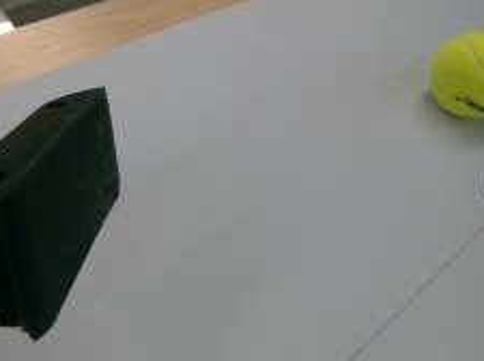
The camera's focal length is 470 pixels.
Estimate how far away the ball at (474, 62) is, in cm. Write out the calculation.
True span ≈ 6.3 cm
Edge pixels: (474, 31), (474, 117)
Apparent span = 117 - 31 = 86 px
Depth = focal length × true span / apparent span = 470 × 6.3 / 86 = 34.4 cm
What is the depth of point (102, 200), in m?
0.094
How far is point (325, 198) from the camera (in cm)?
30.3
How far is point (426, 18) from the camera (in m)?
0.477
